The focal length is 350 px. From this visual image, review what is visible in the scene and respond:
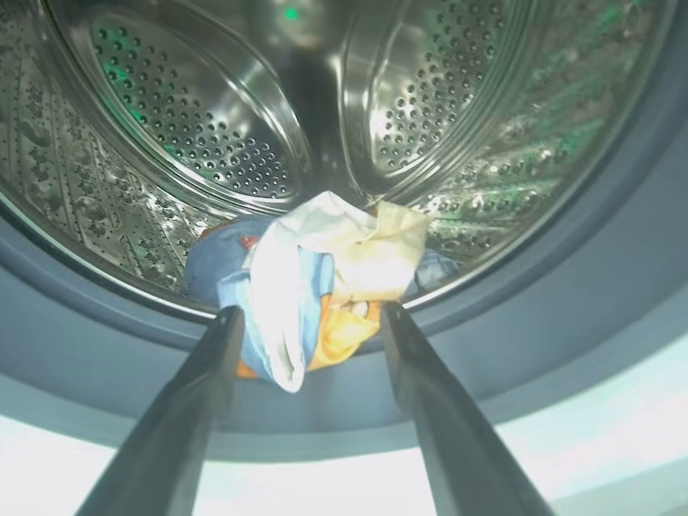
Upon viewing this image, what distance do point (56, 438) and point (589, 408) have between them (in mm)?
213

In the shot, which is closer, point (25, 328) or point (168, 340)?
point (25, 328)

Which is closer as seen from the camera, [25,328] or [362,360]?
[25,328]

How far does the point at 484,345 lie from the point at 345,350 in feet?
0.222

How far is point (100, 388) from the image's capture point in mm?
145

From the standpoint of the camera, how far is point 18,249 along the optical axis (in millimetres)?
148

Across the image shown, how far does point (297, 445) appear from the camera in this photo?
160 mm

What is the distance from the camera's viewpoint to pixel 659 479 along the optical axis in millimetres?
156

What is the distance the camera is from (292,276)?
16.6 centimetres

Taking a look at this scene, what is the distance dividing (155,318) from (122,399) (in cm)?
5.0

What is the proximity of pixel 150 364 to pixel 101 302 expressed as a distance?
4.2 cm

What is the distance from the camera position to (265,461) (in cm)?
15.7

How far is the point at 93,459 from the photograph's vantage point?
0.467 ft

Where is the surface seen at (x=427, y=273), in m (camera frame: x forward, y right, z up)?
(0.212, 0.050, -0.009)

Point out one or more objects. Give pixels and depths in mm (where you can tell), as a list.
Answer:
- steel drum (186,107)
- grey-blue gasket (6,307): 132 mm
- clothes (322,287): 170 mm

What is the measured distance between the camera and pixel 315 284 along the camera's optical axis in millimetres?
167

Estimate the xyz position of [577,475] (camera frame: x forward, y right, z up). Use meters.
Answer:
(0.162, 0.106, -0.099)
